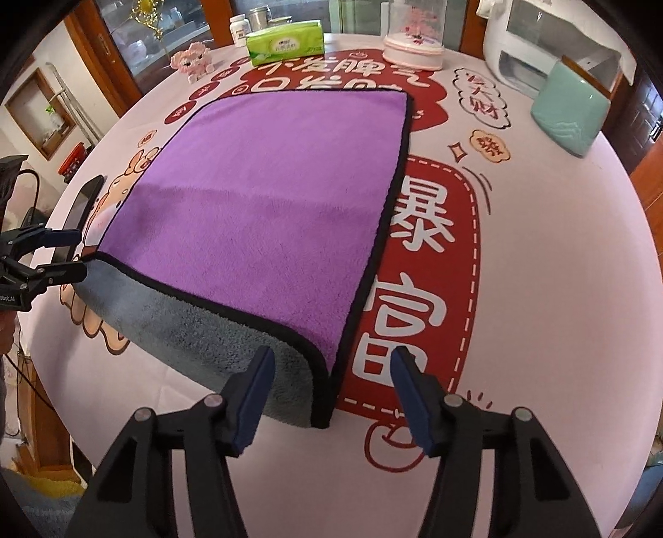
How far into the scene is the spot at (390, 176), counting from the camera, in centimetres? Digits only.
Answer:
18.8
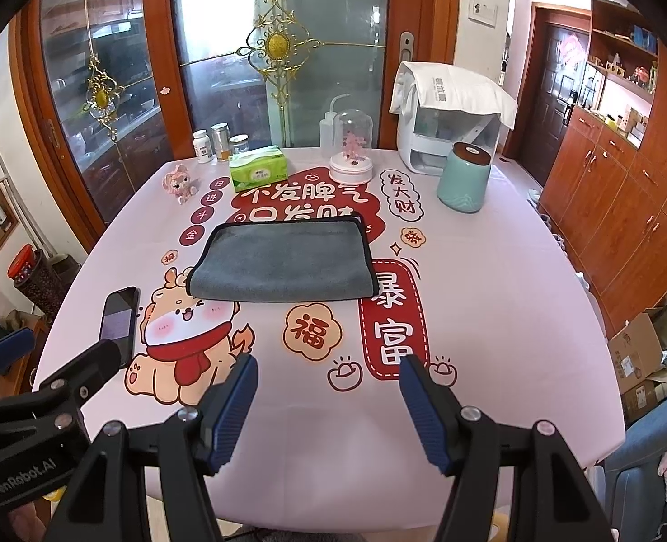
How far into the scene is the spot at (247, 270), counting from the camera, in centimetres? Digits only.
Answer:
43.6
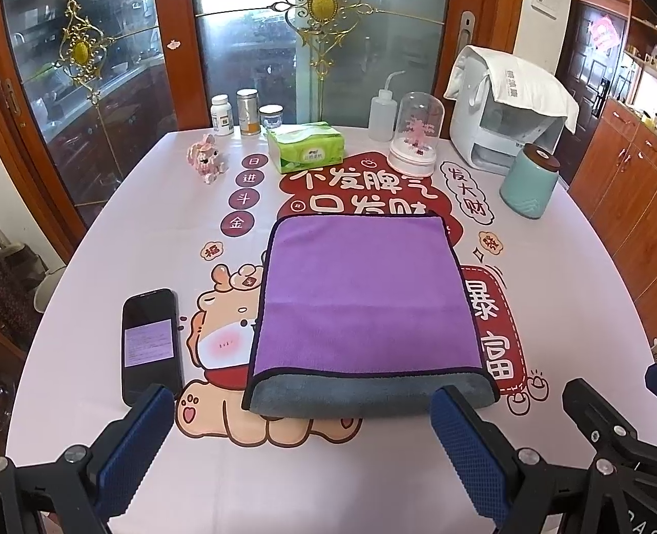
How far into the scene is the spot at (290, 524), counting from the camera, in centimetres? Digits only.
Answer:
23.1
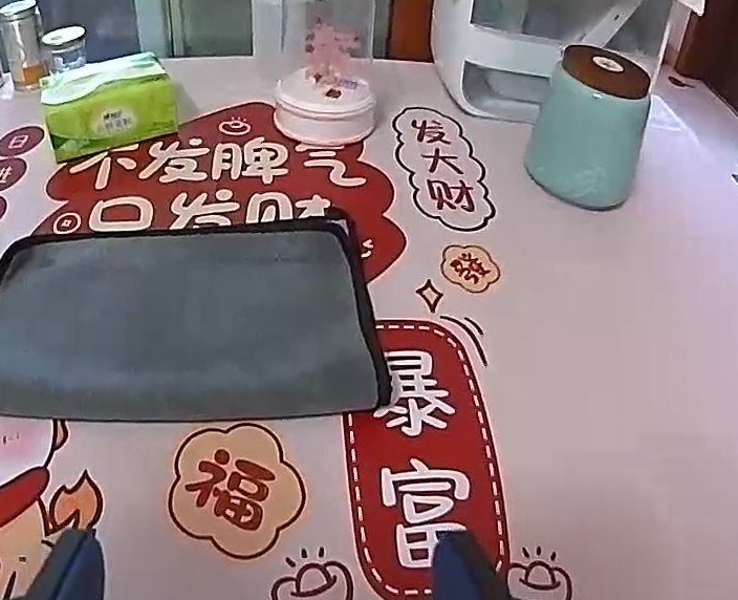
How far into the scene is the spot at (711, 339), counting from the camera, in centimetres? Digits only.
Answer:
50.9
